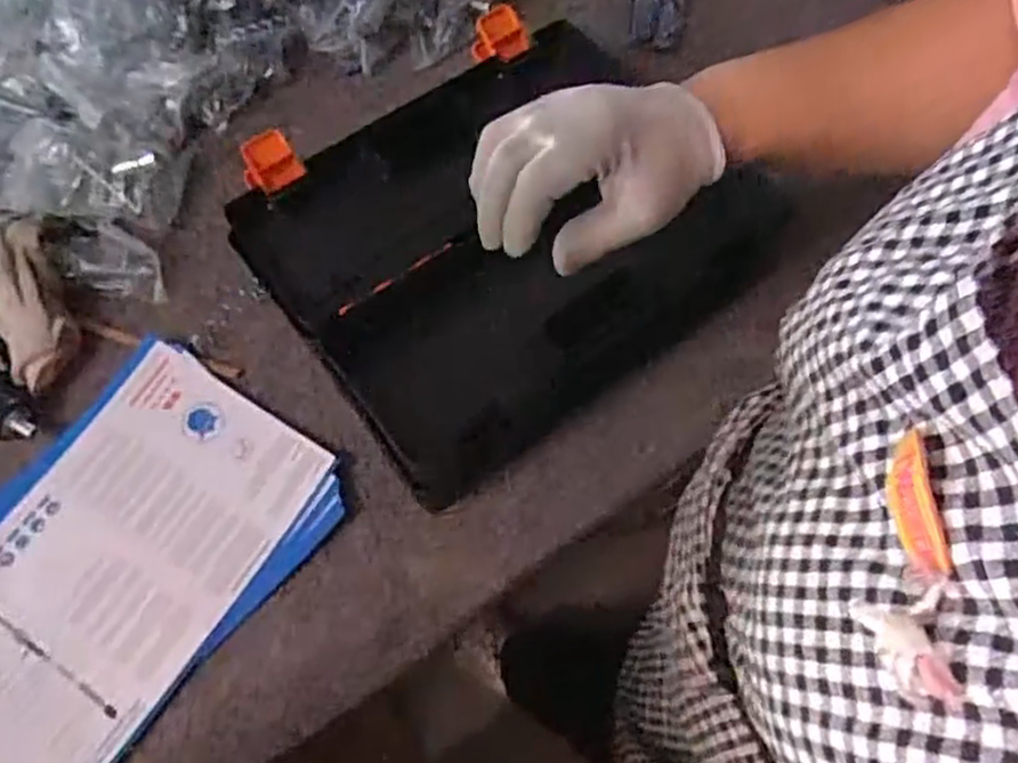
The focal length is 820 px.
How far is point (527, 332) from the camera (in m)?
0.63
